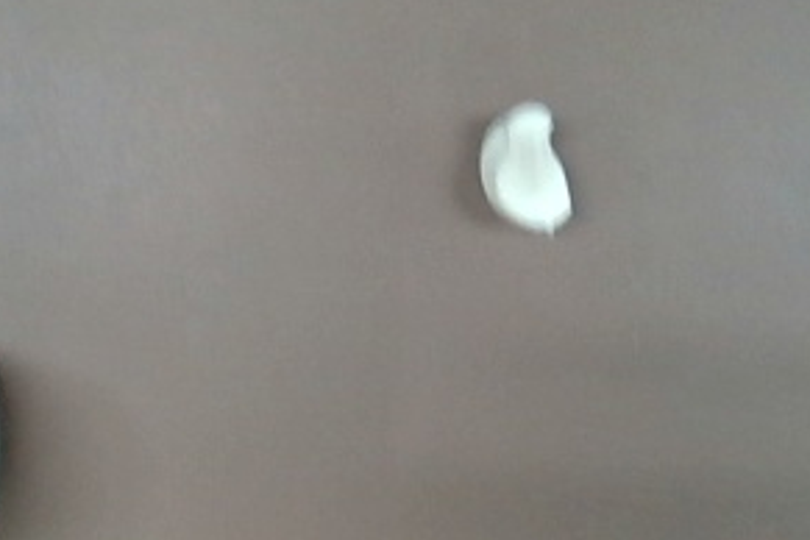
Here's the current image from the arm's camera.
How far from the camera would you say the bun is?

The distance between the camera and the bun comes out to 59.7 cm.

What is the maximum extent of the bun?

In real life, the bun is about 6.8 cm long.

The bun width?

The true width of the bun is 4.7 cm.

